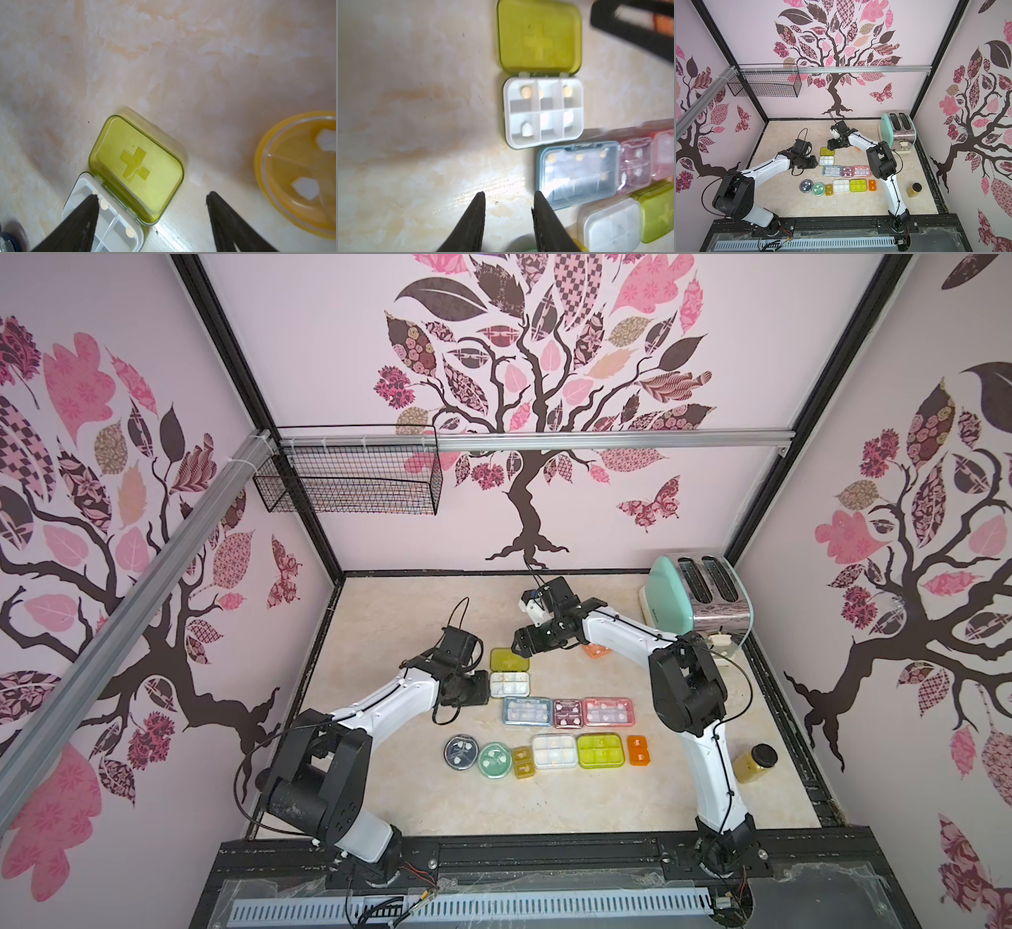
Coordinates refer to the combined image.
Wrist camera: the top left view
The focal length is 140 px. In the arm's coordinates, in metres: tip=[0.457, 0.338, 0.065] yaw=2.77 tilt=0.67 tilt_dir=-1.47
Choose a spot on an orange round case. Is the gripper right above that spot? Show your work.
Orange round case: pixel (305, 175)
Where the gripper would land: (170, 183)
Offset right in the image ≈ 0.102 m
Offset up in the image ≈ 0.017 m
Image right, in the arm's axes = (cos(yaw), sin(yaw)) = (cos(2.77), sin(2.77)) = (-0.932, 0.363)
Image up, in the arm's axes = (-sin(yaw), cos(yaw)) = (-0.363, -0.932)
Move = offset right × image right + offset up × image up = 0.102 × (-0.932, 0.363) + 0.017 × (-0.363, -0.932) = (-0.101, 0.021) m
Goal = tip + move = (0.457, 0.338) + (-0.101, 0.021) = (0.356, 0.359) m
Length of the move = √((-0.101)² + 0.021²) = 0.103 m
Lined up (within 0.02 m)? 0.103 ≥ 0.02, so no
